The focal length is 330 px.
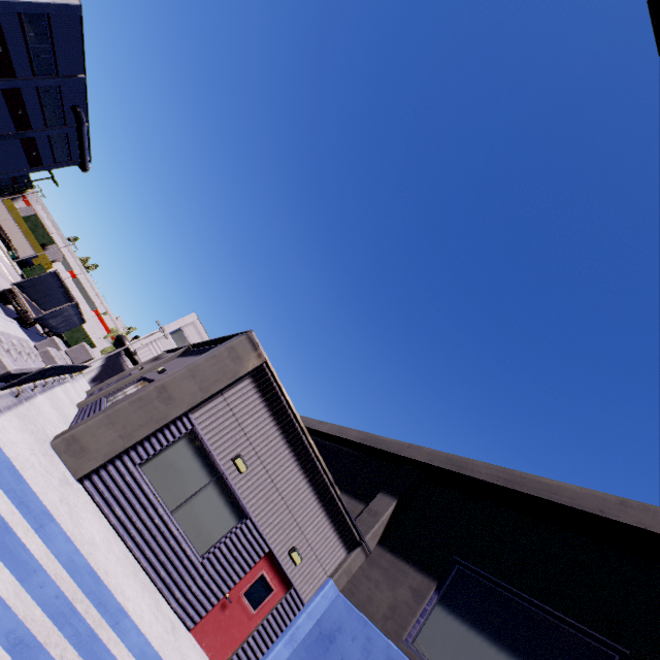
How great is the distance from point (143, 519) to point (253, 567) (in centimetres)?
345

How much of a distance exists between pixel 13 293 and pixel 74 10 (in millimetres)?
23283

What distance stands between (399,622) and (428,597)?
997 millimetres

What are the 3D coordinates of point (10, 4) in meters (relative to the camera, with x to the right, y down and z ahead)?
(-23.21, -23.66, 24.00)

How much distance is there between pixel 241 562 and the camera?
355 inches

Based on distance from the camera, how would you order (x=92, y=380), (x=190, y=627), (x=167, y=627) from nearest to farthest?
(x=167, y=627) → (x=190, y=627) → (x=92, y=380)

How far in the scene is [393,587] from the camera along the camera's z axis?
32.1 feet

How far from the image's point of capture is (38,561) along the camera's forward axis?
4426 mm

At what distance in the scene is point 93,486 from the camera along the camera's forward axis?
290 inches

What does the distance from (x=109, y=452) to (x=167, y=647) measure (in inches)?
153

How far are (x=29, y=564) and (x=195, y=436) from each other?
4.40 metres

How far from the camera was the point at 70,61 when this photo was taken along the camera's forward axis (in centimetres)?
3067

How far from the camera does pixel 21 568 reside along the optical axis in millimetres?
4328

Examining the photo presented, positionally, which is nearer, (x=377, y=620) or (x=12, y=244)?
(x=377, y=620)

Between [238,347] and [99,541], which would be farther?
[238,347]

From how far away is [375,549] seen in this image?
36.8 ft

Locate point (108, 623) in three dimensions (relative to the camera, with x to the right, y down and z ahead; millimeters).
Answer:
(-3469, 4602, 5176)

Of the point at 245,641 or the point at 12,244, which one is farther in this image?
the point at 12,244

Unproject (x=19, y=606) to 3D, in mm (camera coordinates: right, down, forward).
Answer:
(-3795, 3379, 4027)

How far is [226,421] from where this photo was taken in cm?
911

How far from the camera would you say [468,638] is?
26.2 feet

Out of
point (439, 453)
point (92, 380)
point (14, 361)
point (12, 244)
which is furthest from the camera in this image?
point (12, 244)

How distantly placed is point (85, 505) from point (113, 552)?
1.08 m
